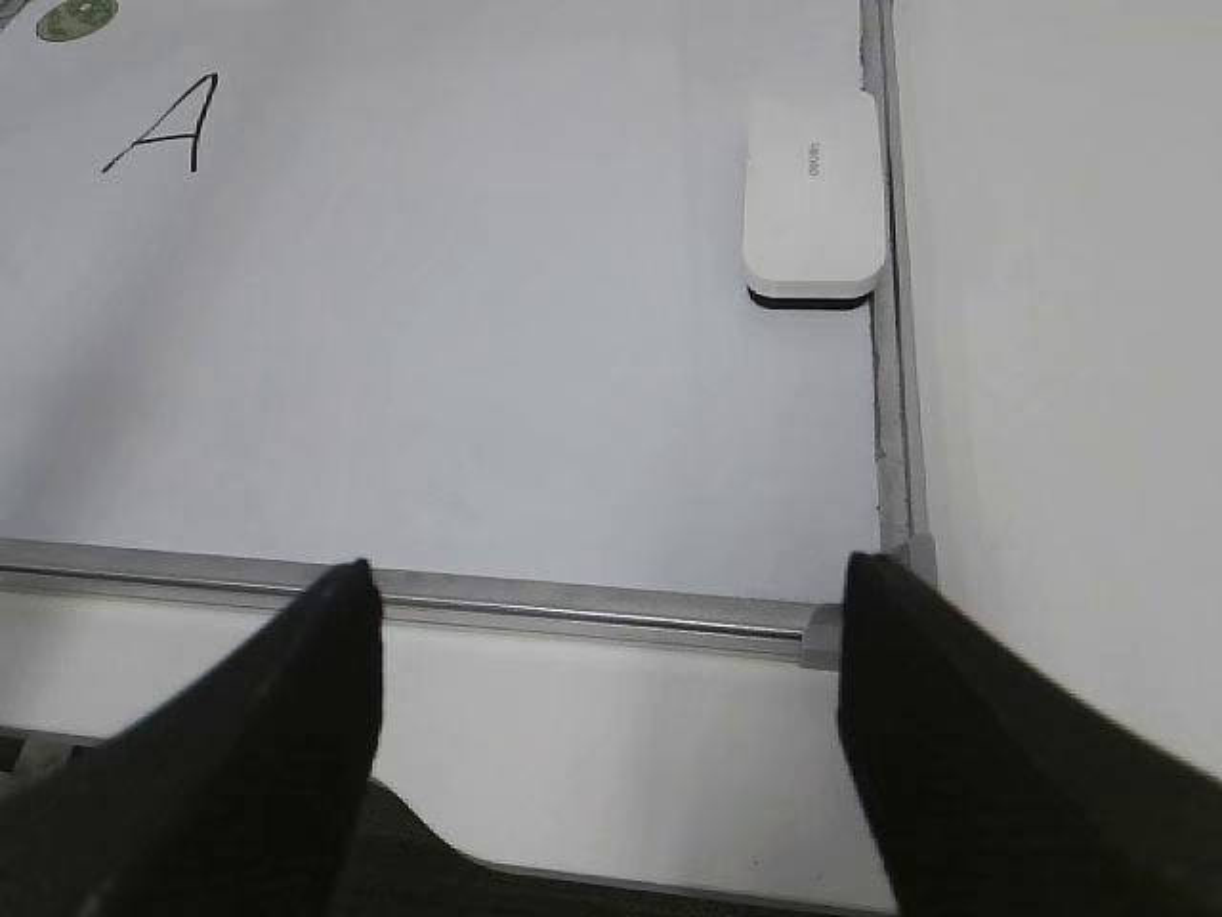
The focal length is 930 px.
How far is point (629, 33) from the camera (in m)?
0.555
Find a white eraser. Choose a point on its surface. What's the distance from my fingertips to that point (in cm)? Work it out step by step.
Where the fingertips would meet: pixel (606, 620), depth ≈ 12.1 cm
White eraser: pixel (816, 205), depth ≈ 43.5 cm
Ahead = object depth - fingertip depth = 43.5 - 12.1 = 31.4 cm
Right of the fingertips ≈ 9.4 cm
Down from the fingertips ≈ -12.7 cm
Straight-line distance = √(ahead² + right² + down²) = √(31.4² + 9.4² + (-12.7)²) = 35.2 cm
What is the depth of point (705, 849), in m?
0.306
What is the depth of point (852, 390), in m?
0.397
